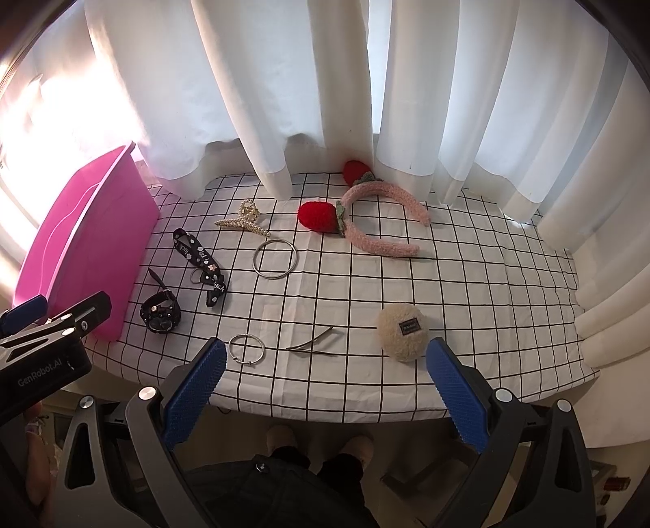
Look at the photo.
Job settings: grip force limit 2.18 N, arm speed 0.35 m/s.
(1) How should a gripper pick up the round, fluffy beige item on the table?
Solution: Close gently around its sides so the soft surface isn't crushed.
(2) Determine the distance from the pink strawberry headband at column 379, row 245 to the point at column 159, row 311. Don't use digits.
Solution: thirty-four centimetres
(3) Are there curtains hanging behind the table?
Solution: Yes, white curtains hang behind it.
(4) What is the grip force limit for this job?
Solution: 2.18 N
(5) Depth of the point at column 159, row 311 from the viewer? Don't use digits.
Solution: thirty centimetres
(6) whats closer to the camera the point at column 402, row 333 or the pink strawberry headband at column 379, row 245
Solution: the point at column 402, row 333
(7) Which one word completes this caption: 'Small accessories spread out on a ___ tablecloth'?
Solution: Checkered
